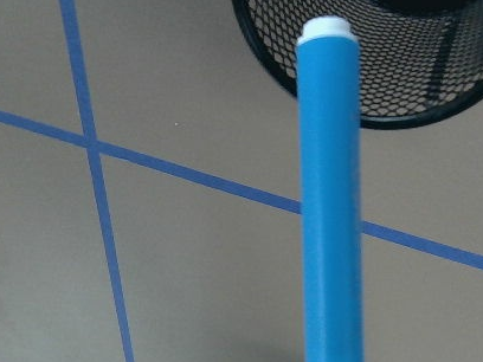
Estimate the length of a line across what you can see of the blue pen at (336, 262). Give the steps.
Physical size ≈ 1.3 cm
Opposite edges: (303, 263), (360, 262)
Size in the image = √((360 - 303)² + (263 - 262)²) = 57 px
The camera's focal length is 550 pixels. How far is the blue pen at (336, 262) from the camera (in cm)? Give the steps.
Distance = focal length × physical size / size in the image = 550 × 1.3 / 57 = 12.5 cm
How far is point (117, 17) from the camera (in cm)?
30.5
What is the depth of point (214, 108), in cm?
32.1
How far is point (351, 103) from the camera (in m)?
0.121
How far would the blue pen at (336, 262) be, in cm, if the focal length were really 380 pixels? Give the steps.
Distance = focal length × physical size / size in the image = 380 × 1.3 / 57 = 8.7 cm
